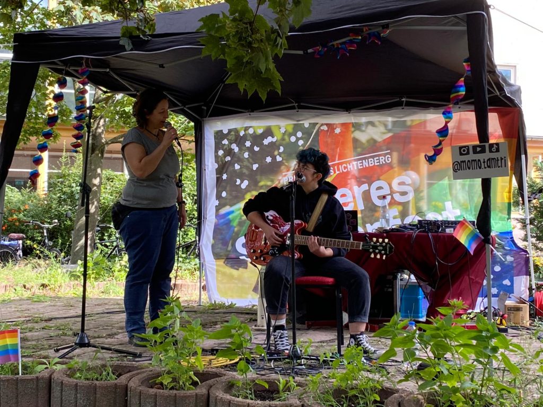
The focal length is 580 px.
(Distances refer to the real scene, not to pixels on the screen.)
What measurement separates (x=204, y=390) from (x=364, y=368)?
2.22ft

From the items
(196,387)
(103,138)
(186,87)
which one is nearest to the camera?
(196,387)

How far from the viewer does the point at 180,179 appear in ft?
15.6

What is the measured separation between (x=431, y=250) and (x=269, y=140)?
266cm

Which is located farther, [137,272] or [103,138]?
[103,138]

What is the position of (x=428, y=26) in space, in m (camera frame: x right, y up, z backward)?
(1.16, 1.30, -4.25)

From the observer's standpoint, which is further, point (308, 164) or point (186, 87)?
point (186, 87)

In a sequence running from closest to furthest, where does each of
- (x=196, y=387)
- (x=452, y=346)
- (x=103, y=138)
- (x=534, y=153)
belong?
(x=452, y=346)
(x=196, y=387)
(x=103, y=138)
(x=534, y=153)

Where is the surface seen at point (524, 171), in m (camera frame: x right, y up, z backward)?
(2.61, 0.33, -5.95)

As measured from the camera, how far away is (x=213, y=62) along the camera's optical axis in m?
5.55

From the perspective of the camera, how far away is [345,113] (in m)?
6.77

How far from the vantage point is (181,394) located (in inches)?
94.2

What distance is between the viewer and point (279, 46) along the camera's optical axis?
2.43m

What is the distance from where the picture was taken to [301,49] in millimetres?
4652

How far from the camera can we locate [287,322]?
5566 millimetres

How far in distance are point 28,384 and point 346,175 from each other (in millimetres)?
4802

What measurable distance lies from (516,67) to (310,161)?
47.1ft

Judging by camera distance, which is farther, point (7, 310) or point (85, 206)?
point (7, 310)

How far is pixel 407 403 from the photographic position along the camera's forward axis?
2.12 metres

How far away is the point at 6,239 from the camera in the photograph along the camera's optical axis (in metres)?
12.1

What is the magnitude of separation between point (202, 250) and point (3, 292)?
10.9ft

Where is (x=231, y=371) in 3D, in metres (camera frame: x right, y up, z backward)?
(-0.23, -0.97, -3.35)

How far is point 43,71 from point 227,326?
6112mm
